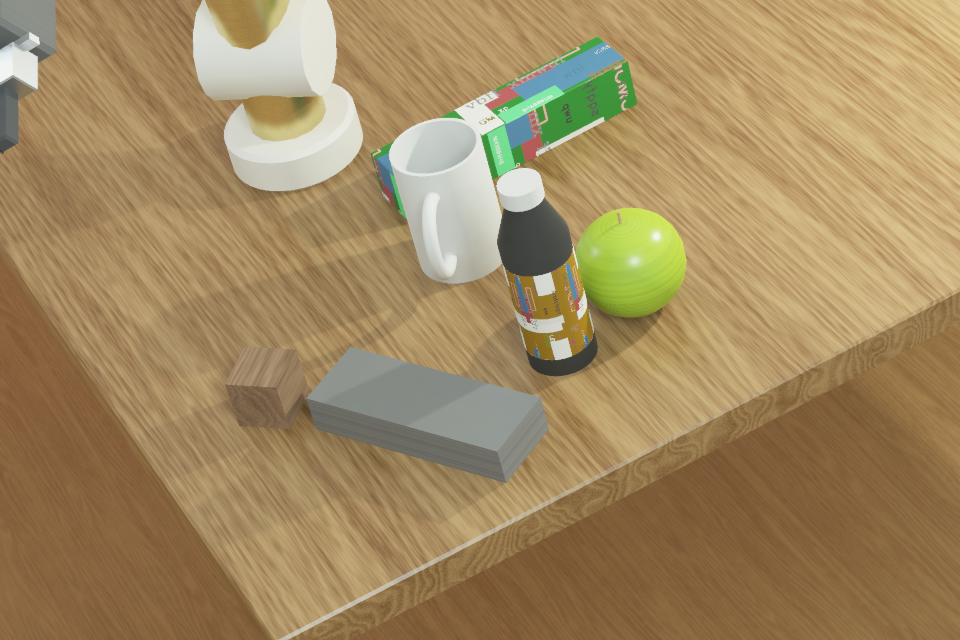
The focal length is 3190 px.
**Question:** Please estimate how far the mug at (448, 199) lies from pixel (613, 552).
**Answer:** approximately 1.01 m

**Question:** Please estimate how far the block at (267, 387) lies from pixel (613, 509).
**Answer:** approximately 1.09 m

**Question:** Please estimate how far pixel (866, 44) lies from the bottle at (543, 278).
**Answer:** approximately 0.41 m

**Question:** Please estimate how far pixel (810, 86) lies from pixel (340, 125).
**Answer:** approximately 0.35 m

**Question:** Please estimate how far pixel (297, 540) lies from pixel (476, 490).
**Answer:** approximately 0.12 m

